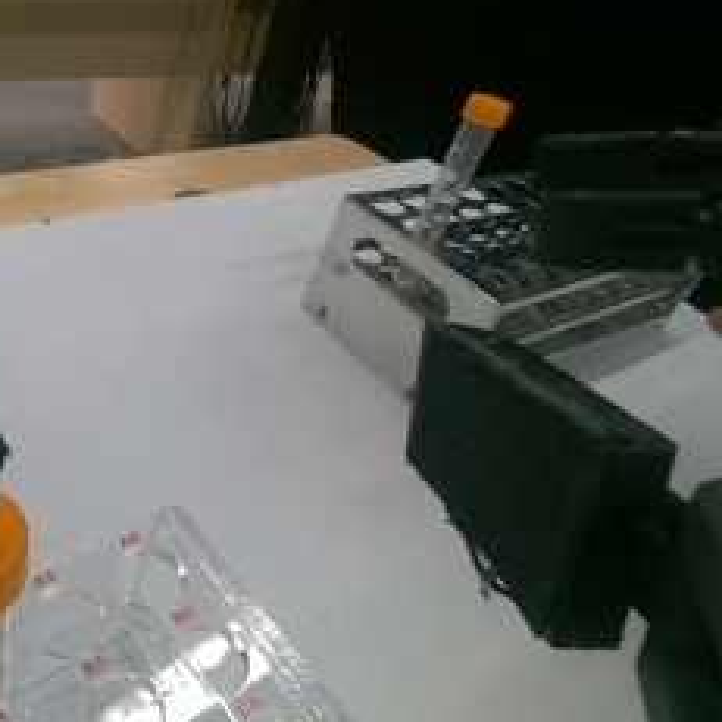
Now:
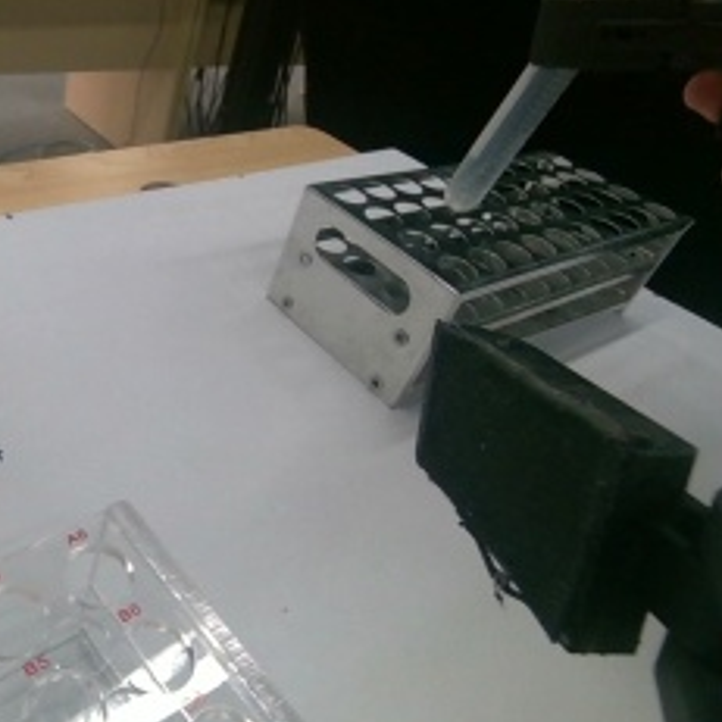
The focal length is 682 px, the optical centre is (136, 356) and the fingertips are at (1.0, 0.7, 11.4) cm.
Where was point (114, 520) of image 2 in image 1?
[165, 524]
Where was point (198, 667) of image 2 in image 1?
[252, 671]
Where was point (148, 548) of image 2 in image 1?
[200, 552]
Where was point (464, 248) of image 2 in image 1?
[504, 259]
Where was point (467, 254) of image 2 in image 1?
[507, 266]
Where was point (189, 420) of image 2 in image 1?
[227, 426]
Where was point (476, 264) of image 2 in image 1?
[516, 275]
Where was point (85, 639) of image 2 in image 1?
[139, 640]
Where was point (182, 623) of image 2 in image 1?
[236, 627]
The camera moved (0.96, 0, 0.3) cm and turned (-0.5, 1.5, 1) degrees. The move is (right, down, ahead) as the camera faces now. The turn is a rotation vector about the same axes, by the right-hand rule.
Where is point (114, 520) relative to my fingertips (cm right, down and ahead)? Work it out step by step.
In image 1: (165, 524)
Lens distortion: small
With the camera's turn undone = (165, 524) rotated by (0.5, -1.5, -1) degrees = (150, 517)
Parallax in x = 150 − 114 = 36 px
Pixels from centre = 150 − 136 = 14 px
Depth = (focal length × move right − pixels from centre × move ahead) ÷ parallax = (682 × 0.96 − 14 × 0.3) ÷ 36 = (654.72 − 4.2) ÷ 36 = 650.52 ÷ 36 = 18.1 cm
Right of the camera = (x − centre x) × depth ÷ focal length = (114 − 136) × 18.1 ÷ 682 = -0.6 cm
Down from the camera = (y − centre y) × depth ÷ focal length = (520 − 356) × 18.1 ÷ 682 = 4.4 cm
Offset = (right, down, depth) − fingertips = (-0.6, 4.4, 18.1) − (1.0, 0.7, 11.4) = (-1.6, 3.7, 6.7) cm
Would the fingertips close on that exact spot? no
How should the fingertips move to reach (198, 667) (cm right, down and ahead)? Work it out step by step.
In image 1: (252, 671)
Lens distortion: small
With the camera's turn undone = (252, 671) rotated by (0.5, -1.5, -1) degrees = (239, 661)
Parallax in x = 239 − 198 = 41 px
Pixels from centre = 239 − 136 = 103 px
Depth = (focal length × move right − pixels from centre × move ahead) ÷ parallax = (682 × 0.96 − 103 × 0.3) ÷ 41 = (654.72 − 30.9) ÷ 41 = 623.82 ÷ 41 = 15.2 cm
Right of the camera = (x − centre x) × depth ÷ focal length = (198 − 136) × 15.2 ÷ 682 = 1.4 cm
Down from the camera = (y − centre y) × depth ÷ focal length = (667 − 356) × 15.2 ÷ 682 = 6.9 cm
Offset = (right, down, depth) − fingertips = (1.4, 6.9, 15.2) − (1.0, 0.7, 11.4) = (0.4, 6.2, 3.8) cm
Would the fingertips close on that exact spot? no
